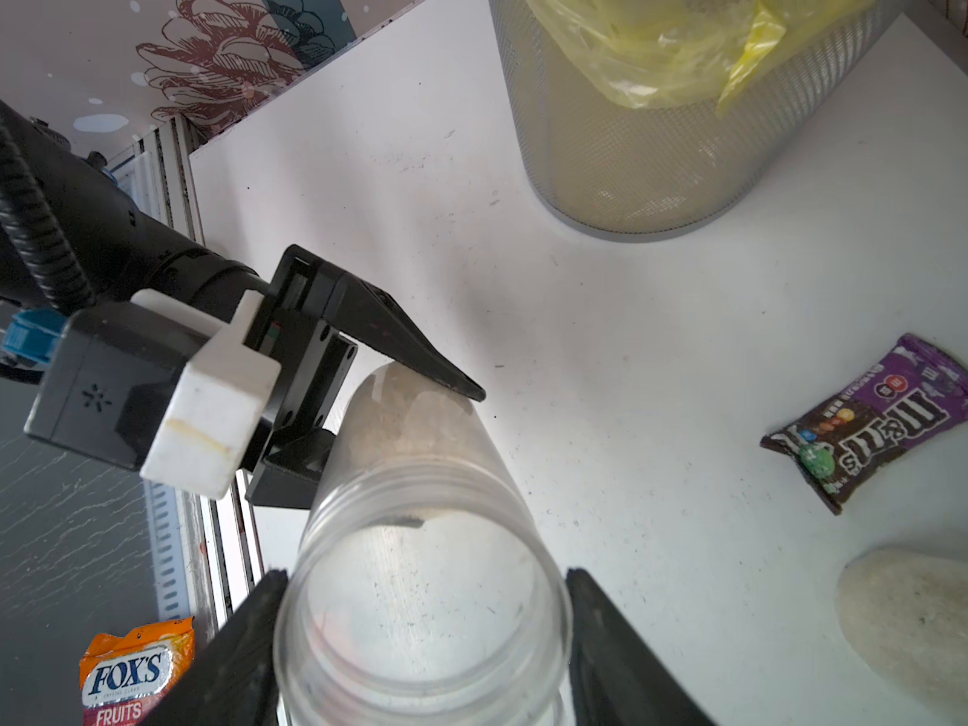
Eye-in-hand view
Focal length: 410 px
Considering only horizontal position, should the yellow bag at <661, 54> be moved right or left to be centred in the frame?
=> Left
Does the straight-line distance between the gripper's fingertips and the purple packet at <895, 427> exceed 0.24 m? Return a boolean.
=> True
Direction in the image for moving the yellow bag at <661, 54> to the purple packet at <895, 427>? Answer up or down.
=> Down
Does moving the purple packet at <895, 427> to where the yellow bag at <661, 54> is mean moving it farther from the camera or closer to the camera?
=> Closer
